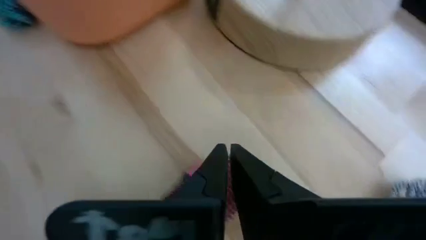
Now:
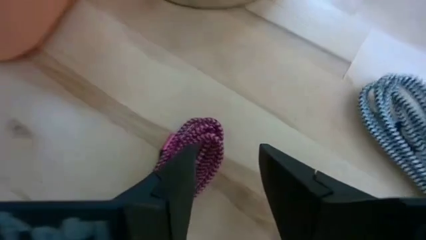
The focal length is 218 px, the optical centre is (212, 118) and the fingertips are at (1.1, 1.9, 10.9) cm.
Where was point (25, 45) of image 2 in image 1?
[102, 38]
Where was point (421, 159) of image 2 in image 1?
out of view
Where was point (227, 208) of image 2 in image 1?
out of view
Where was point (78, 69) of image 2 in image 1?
[136, 74]
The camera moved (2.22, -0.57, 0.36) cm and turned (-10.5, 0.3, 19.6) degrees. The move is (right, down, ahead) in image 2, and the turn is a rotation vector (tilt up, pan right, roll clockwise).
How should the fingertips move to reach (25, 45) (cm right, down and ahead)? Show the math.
Match in image 1: (102, 38)
Lens distortion: small
Corrected for the turn = (102, 38) rotated by (10.5, -0.3, -19.6) degrees = (64, 36)
Shift in x = 64 − 25 = 39 px
Pixels from centre = 64 − 212 = -148 px
Depth = (focal length × move right − pixels from centre × move ahead) / shift = (218 × 2.22 − (-148) × 0.36) / 39 = (483.96 − (-53.28)) / 39 = 537.24 / 39 = 13.8 cm
Right of the camera ≈ -12.0 cm
Down from the camera ≈ -4.7 cm
Offset = (right, down, depth) − fingertips = (-12.0, -4.7, 13.8) − (1.1, 1.9, 10.9) = (-13.1, -6.6, 2.9) cm
Would closing now pinch that exact spot? no
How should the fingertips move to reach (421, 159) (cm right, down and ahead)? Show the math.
Match in image 1: out of view, so can't triangulate
Depth by eye ≈ 11.4 cm
Right of the camera ≈ 11.1 cm
Down from the camera ≈ 2.2 cm
Offset = (right, down, depth) − fingertips = (11.1, 2.2, 11.4) − (1.1, 1.9, 10.9) = (10.0, 0.3, 0.5) cm
Would closing now pinch that exact spot? no
